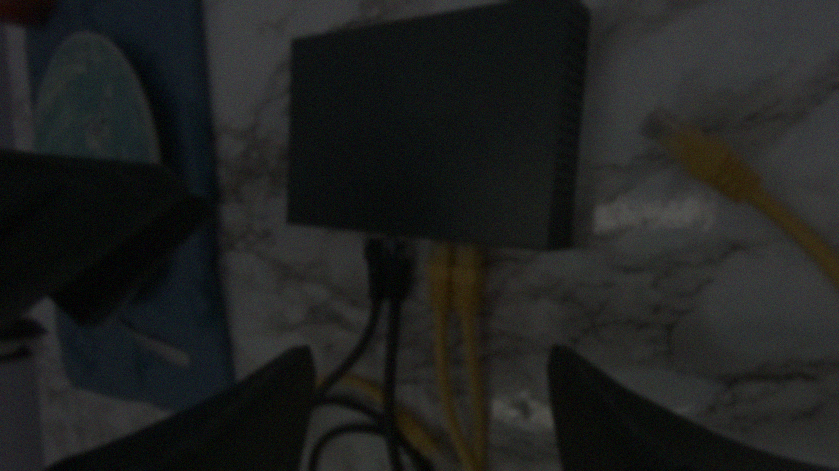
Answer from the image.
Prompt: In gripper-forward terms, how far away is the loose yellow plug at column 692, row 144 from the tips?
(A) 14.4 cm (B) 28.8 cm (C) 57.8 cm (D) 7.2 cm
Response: D

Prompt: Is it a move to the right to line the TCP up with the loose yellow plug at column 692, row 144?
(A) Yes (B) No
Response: A

